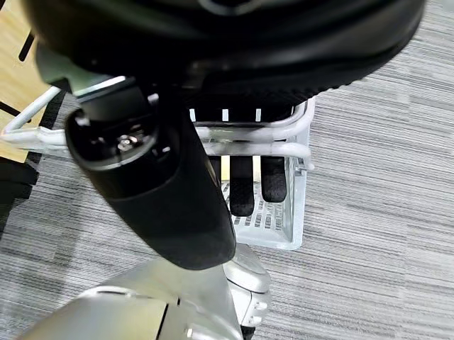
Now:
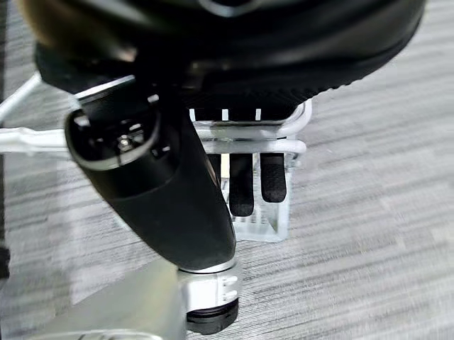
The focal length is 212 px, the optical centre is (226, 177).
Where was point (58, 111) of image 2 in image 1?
hidden
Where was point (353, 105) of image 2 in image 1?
[407, 182]
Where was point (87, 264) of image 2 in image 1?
[101, 221]
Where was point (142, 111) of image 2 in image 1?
on the gripper
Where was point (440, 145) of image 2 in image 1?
out of view
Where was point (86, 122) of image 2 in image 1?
on the gripper
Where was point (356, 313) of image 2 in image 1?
out of view
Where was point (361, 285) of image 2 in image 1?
out of view
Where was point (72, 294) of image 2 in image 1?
[77, 243]
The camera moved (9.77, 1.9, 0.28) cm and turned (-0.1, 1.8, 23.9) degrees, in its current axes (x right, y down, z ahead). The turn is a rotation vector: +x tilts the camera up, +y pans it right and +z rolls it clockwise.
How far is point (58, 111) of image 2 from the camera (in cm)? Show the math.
Same point in image 1: hidden, so can't triangulate
Depth ≈ 68.6 cm
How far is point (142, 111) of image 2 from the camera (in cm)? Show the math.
Same point in image 1: it moves with the camera, so can't triangulate
Depth ≈ 4.9 cm
